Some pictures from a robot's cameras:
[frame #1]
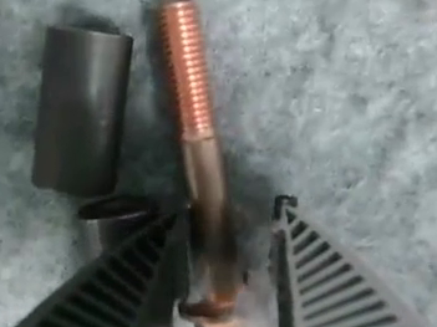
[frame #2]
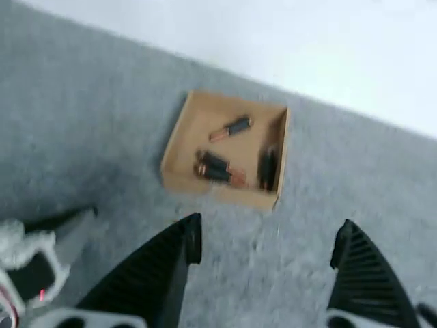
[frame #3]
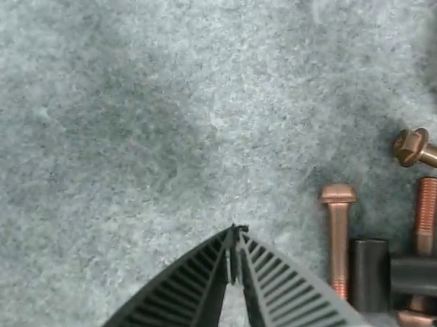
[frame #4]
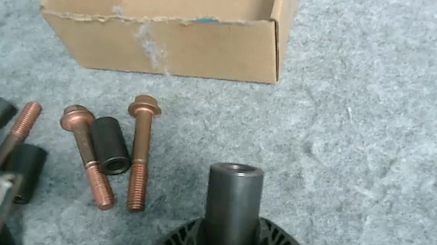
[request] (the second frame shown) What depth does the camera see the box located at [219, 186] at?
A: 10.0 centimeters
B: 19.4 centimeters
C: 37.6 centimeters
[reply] C
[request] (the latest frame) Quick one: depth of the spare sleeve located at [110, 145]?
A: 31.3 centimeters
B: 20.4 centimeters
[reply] B
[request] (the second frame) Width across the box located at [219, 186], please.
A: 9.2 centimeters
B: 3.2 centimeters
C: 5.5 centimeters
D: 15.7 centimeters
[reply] D
